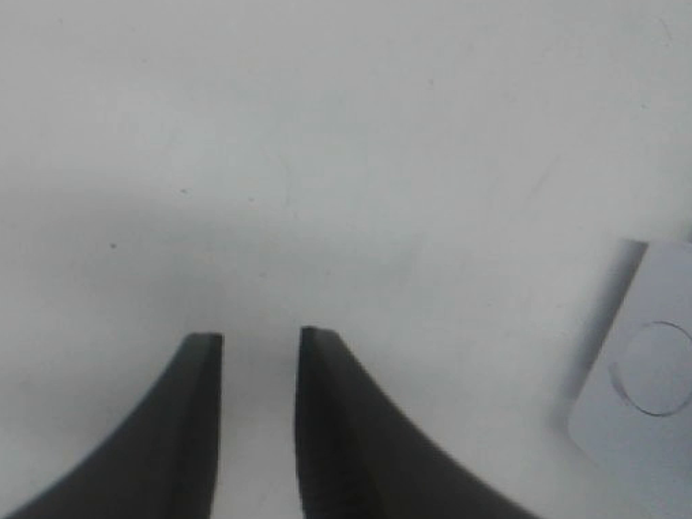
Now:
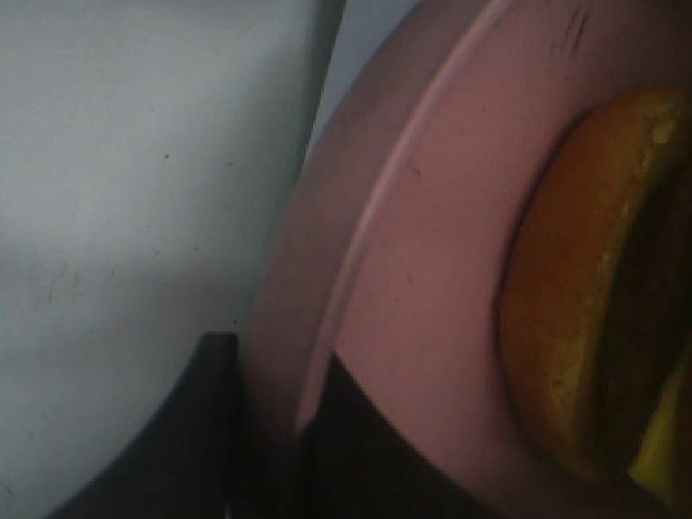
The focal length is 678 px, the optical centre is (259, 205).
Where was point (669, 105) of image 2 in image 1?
out of view
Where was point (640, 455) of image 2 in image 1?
out of view
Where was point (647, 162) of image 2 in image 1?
out of view
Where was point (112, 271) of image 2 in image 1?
out of view
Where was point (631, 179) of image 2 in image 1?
out of view
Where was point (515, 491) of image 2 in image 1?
out of view
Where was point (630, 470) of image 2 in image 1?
out of view
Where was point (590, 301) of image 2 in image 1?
out of view
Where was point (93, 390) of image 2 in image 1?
out of view
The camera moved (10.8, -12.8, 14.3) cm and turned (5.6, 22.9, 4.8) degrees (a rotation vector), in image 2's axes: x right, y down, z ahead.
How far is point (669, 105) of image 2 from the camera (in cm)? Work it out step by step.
In image 1: out of view, so can't triangulate
Depth ≈ 14.4 cm
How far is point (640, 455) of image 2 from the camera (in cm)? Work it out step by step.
In image 1: out of view, so can't triangulate
Depth ≈ 13.4 cm
